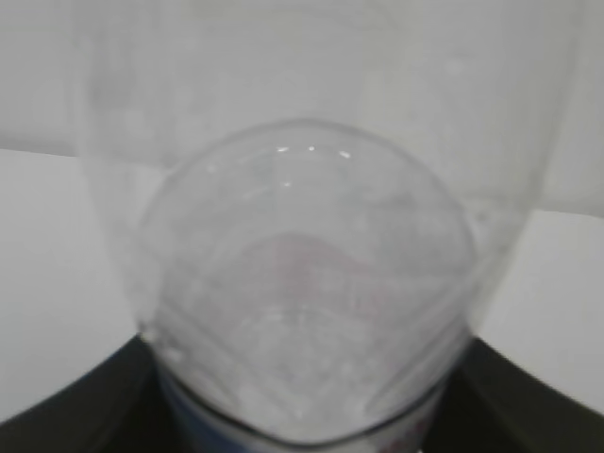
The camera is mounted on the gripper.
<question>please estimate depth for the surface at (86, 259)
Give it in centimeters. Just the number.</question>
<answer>33.4</answer>
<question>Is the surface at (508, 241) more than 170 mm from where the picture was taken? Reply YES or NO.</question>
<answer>YES</answer>
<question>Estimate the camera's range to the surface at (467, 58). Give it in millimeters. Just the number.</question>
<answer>329</answer>
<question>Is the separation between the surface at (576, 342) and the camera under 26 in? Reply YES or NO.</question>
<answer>YES</answer>
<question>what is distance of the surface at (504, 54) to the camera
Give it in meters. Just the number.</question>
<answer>0.325</answer>
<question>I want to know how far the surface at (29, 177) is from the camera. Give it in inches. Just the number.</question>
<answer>15.7</answer>
